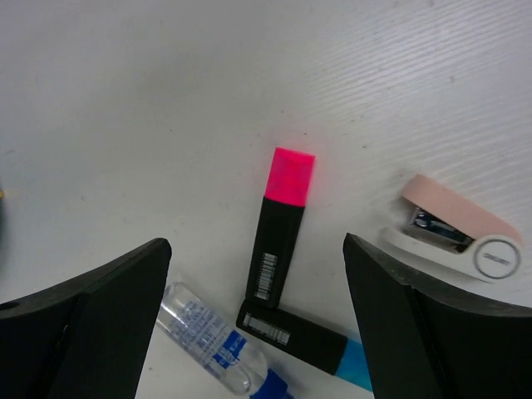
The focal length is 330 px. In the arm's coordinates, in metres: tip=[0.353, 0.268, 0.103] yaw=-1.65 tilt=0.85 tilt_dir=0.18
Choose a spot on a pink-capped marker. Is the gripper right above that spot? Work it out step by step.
Pink-capped marker: at (291, 172)
Spot straight below the gripper: (286, 226)
Error right in the image: about 0.004 m
Error up in the image: about 0.034 m
Image right, in the arm's axes = (cos(yaw), sin(yaw)) = (cos(-1.65), sin(-1.65)) = (-0.079, -0.997)
Image up, in the arm's axes = (-sin(yaw), cos(yaw)) = (0.997, -0.079)
Move = error right * image right + error up * image up = 0.004 * (-0.079, -0.997) + 0.034 * (0.997, -0.079) = (0.034, -0.007) m
Target = tip + move = (0.353, 0.268) + (0.034, -0.007) = (0.387, 0.261) m
Distance to move = sqrt(0.034^2 + (-0.007)^2) = 0.035 m
Lined up (within 0.02 m)? 0.035 >= 0.02, so no
